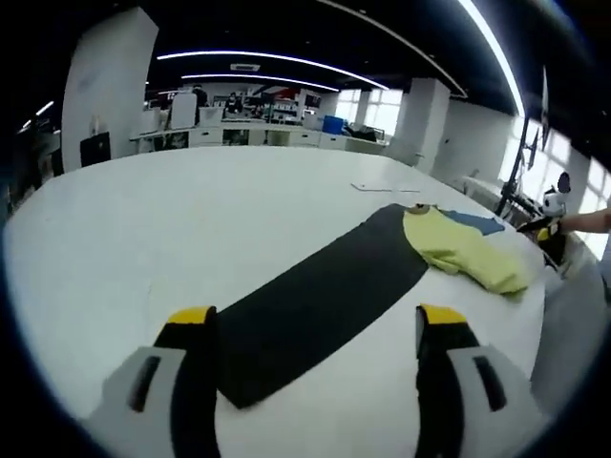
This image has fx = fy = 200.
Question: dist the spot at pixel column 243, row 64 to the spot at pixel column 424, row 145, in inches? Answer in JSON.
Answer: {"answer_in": 204.5}

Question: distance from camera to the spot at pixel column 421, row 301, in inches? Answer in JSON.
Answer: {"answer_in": 8.2}

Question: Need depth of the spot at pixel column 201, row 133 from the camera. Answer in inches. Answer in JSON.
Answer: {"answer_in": 63.9}

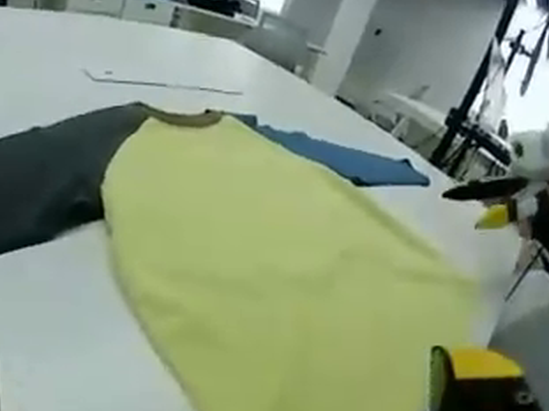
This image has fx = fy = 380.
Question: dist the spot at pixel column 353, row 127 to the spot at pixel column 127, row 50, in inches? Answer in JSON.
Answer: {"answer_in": 20.1}

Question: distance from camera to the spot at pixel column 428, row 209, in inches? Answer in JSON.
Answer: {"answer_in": 22.3}

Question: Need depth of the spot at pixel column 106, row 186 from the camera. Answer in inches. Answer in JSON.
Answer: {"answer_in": 10.6}

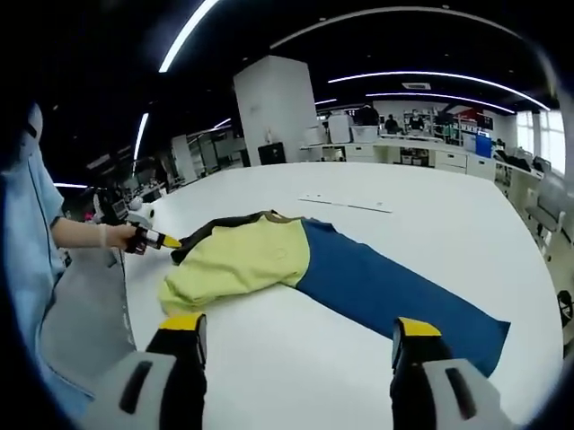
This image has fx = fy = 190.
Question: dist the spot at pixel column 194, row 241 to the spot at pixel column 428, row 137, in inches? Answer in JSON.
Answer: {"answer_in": 206.9}

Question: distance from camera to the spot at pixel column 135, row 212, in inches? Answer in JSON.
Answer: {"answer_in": 14.6}

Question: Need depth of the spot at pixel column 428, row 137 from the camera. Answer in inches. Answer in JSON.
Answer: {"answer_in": 137.9}

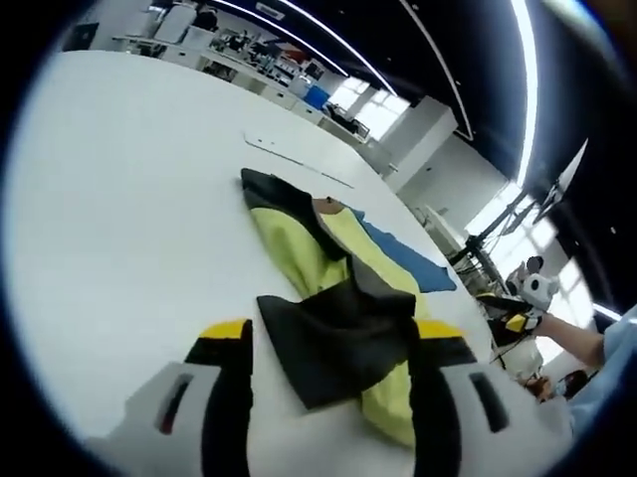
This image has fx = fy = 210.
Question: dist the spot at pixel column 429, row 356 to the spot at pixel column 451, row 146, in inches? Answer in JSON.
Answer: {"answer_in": 224.7}

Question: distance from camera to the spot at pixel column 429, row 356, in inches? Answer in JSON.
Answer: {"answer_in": 2.7}

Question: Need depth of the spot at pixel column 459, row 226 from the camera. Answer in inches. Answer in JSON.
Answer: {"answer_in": 160.3}

